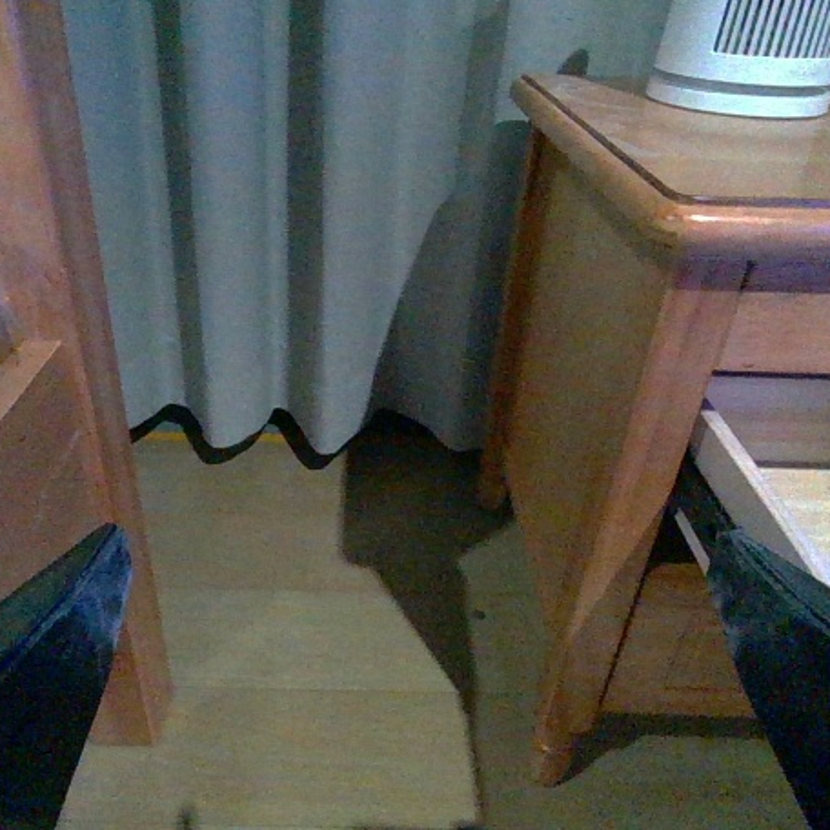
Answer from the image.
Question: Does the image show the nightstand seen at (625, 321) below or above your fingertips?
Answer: In the image, the nightstand seen at (625, 321) is above the fingertips.

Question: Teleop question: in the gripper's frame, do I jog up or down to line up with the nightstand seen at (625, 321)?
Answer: Go down.

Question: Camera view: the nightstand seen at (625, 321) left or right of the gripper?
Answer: The answer is right.

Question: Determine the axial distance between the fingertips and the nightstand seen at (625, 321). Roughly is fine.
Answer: 0.31 meters from the fingertips.

